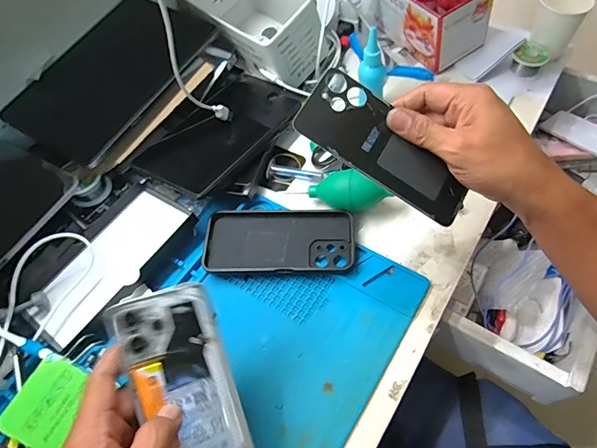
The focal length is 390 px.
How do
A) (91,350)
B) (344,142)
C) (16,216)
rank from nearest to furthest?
(344,142), (91,350), (16,216)

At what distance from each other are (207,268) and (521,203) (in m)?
0.324

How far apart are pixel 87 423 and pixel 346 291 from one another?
26.0 cm

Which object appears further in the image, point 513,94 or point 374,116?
point 513,94

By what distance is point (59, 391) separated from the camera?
1.250 ft

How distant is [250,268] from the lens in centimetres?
44.4

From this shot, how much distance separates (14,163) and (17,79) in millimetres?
109

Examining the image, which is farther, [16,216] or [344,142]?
[16,216]

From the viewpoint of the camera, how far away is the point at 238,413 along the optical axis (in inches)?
12.77

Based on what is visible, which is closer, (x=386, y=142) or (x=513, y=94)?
(x=386, y=142)

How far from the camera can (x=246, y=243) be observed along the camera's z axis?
1.528 ft

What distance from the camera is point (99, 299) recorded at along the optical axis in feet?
1.579

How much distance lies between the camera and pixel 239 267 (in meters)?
0.446

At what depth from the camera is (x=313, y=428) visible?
365mm

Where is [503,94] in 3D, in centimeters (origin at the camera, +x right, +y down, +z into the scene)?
(31.0, -19.3, 58.3)

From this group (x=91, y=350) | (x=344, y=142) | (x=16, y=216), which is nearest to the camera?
(x=344, y=142)

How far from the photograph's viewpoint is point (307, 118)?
1.117ft

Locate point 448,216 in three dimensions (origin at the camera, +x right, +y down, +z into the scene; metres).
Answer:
(0.133, -0.007, 0.340)

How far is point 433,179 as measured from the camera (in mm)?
344

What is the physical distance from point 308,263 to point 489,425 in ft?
1.020

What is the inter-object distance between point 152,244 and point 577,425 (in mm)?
1065

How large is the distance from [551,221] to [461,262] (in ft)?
0.451

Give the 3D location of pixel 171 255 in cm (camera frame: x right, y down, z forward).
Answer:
(-14.5, 3.8, 47.2)
